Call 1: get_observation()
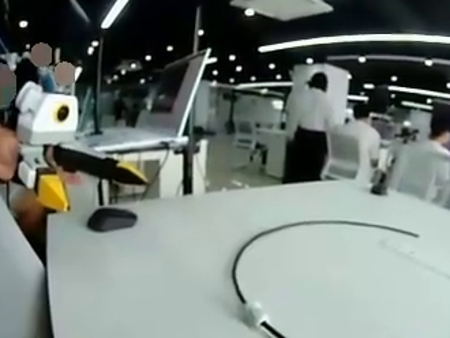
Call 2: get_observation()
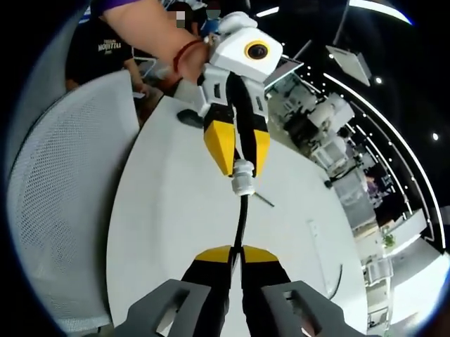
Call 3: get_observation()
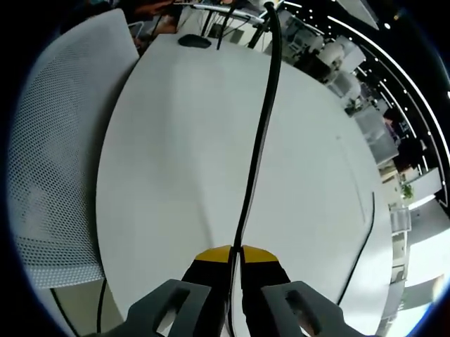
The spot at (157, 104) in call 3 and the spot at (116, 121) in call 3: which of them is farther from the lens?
the spot at (157, 104) in call 3
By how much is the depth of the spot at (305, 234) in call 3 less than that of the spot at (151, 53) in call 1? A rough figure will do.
4.7 m
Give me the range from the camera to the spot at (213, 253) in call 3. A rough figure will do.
0.1 m
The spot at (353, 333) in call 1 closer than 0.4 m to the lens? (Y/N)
Y
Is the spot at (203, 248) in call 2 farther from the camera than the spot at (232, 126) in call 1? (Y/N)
N
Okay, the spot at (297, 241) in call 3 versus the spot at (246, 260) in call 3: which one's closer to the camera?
the spot at (246, 260) in call 3
